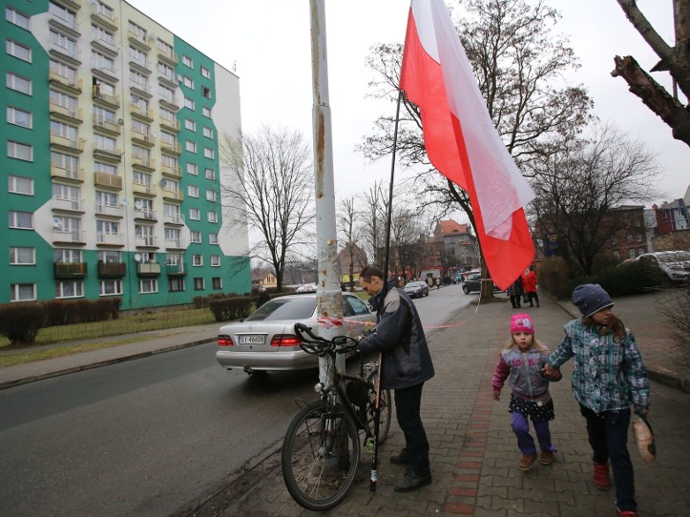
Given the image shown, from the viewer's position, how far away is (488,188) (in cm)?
318

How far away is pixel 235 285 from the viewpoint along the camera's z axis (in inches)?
1948

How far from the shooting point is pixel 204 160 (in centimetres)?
4805

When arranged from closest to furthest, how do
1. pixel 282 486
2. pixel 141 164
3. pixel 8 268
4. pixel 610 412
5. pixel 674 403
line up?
pixel 610 412
pixel 282 486
pixel 674 403
pixel 8 268
pixel 141 164

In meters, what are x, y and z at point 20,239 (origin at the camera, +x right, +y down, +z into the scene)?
(-23.46, -1.34, 30.35)

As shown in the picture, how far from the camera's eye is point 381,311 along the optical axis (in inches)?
128

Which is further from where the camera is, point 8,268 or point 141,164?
point 141,164

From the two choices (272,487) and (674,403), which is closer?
(272,487)

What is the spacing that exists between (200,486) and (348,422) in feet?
4.96

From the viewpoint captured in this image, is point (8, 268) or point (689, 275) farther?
point (8, 268)

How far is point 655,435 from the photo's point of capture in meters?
3.73

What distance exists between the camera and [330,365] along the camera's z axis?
324cm

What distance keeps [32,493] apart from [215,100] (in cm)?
5257

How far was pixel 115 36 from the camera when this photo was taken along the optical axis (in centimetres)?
3938

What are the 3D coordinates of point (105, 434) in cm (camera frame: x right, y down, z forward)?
(-300, 221, 523)

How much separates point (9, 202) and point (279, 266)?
2001cm

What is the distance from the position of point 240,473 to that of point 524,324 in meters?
2.85

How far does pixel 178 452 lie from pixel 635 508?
4103 millimetres

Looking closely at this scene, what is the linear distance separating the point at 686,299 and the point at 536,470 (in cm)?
314

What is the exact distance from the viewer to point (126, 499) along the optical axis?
3503mm

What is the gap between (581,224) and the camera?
2173cm

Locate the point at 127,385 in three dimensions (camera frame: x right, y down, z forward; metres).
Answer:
(-4.21, 2.47, 8.08)

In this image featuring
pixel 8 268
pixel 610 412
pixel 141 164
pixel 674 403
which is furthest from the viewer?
pixel 141 164
